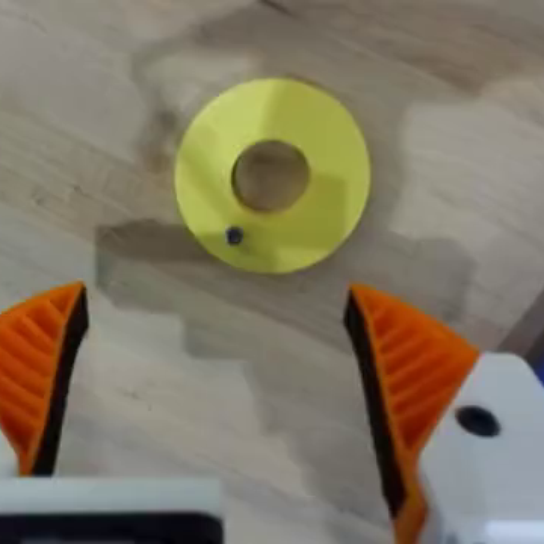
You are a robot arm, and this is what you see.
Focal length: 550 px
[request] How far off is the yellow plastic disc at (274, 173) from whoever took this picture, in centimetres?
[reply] 26.4 cm.
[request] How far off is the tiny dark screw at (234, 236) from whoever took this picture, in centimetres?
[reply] 26.2 cm.
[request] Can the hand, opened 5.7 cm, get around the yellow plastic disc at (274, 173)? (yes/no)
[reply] No.
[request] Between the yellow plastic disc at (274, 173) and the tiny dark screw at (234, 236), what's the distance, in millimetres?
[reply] 36 mm.
